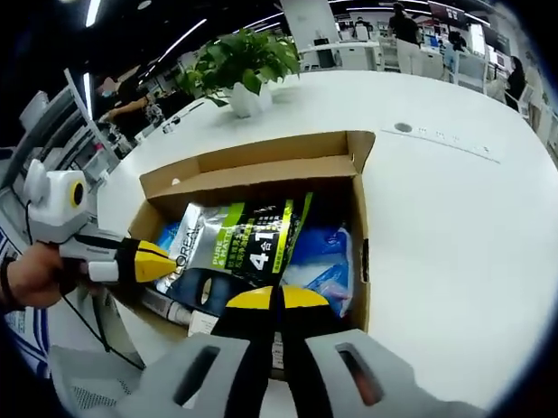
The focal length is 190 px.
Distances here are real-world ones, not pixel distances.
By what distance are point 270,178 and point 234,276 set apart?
100 millimetres

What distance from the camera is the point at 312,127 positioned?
1.298 ft

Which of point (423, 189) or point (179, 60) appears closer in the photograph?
point (423, 189)

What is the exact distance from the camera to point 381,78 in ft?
1.782

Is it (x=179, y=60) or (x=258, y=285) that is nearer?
(x=258, y=285)

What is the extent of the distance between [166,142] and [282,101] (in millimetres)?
581

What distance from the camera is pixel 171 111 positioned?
2.290m

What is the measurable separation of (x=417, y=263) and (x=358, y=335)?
0.532 feet

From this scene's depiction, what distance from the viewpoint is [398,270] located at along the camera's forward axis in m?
0.166

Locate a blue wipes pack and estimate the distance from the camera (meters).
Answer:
(320, 252), 0.157 meters

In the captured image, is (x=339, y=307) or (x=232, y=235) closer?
(x=339, y=307)

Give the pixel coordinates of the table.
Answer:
(456,216)

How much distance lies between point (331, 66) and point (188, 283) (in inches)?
192.30

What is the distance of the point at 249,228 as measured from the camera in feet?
0.575

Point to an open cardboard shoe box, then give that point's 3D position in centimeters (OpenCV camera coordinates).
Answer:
(257,154), at (-3.7, -9.6, 32.6)

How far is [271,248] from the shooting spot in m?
0.155

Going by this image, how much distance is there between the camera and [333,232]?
0.168 meters

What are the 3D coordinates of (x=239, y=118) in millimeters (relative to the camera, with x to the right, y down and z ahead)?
(-133, -307, 585)

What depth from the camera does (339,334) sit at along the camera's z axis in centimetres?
5.8

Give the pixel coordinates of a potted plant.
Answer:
(244, 62)

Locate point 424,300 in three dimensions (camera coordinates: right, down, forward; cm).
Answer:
(14.8, 9.4, 13.4)
